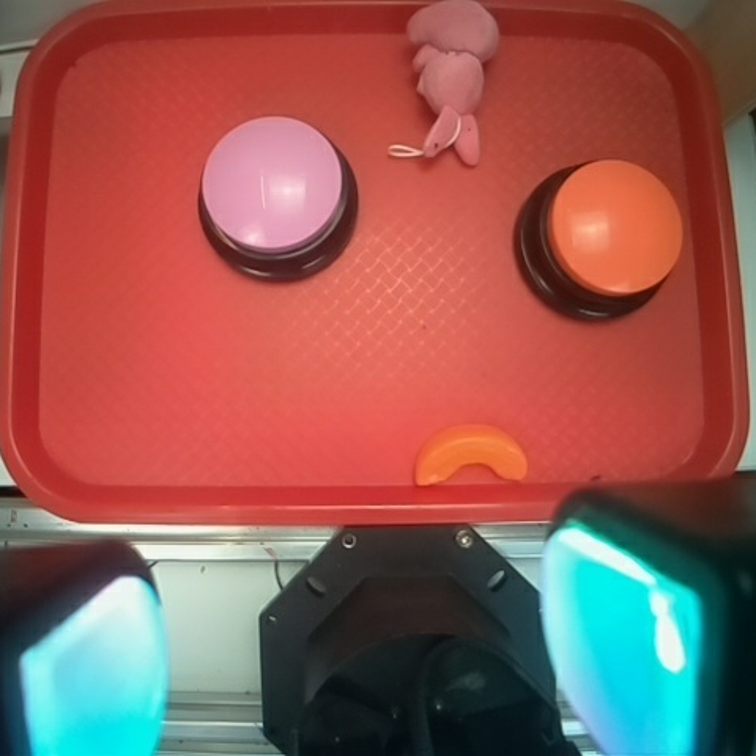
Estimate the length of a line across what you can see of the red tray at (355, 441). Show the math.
Physical size ~ 41.0 cm
Opposite edges: (3, 262), (736, 262)
Size in pixels = 736 - 3 = 733 px
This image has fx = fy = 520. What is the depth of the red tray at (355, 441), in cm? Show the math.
Depth = focal length * physical size / size in pixels = 520 * 41.0 / 733 = 29.1 cm
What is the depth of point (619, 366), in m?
0.288
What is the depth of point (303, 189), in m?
0.257
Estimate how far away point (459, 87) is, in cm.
26.5
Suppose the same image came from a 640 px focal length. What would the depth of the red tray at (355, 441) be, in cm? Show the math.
Depth = focal length * physical size / size in pixels = 640 * 41.0 / 733 = 35.8 cm
